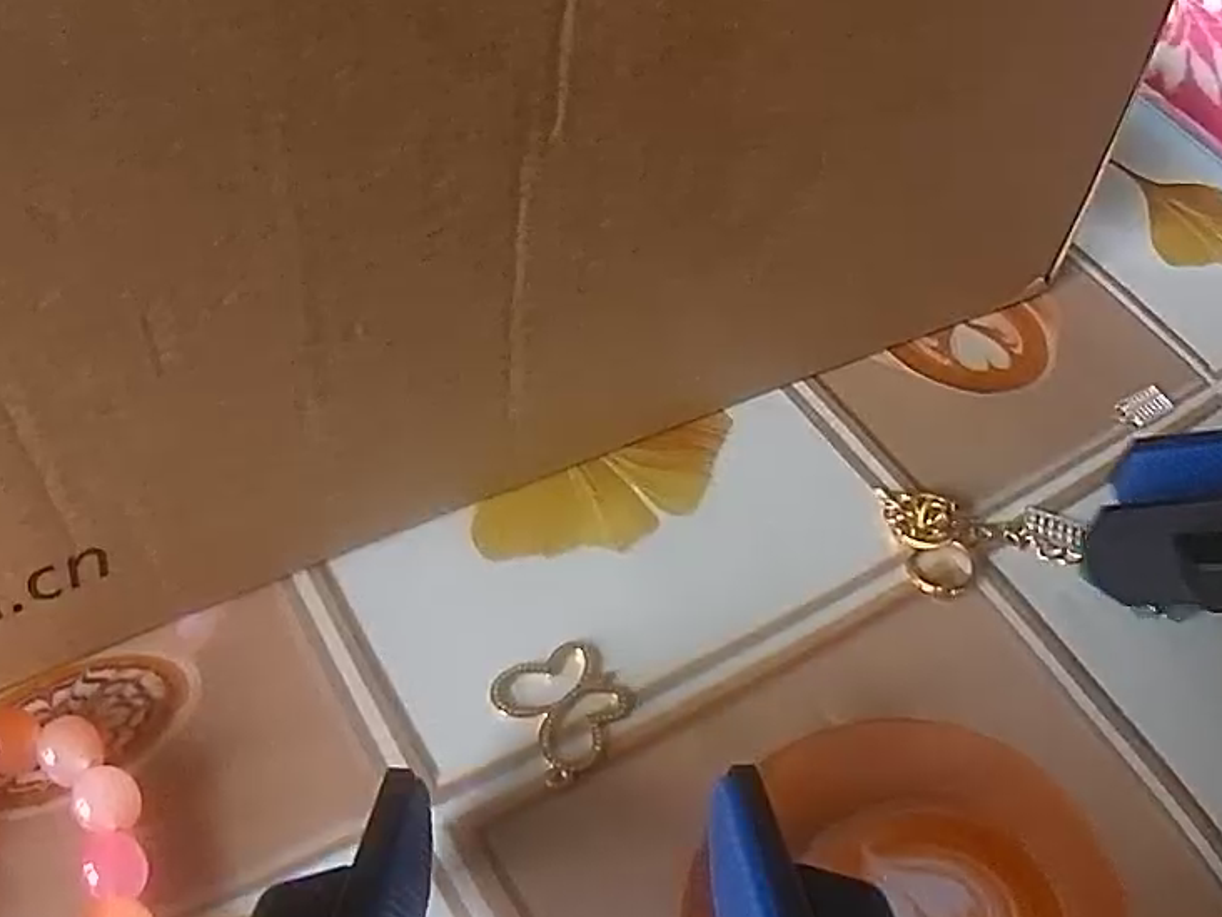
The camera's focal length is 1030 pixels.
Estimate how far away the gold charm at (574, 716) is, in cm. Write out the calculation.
Real size ≈ 1.8 cm
Edges: (534, 660), (603, 756)
Apparent size = √((603 − 534)² + (756 − 660)²) = 118 px
Depth = focal length × real size / apparent size = 1030 × 1.8 / 118 = 15.7 cm
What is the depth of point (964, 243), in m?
0.182
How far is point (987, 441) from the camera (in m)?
0.185
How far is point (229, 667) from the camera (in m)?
0.146
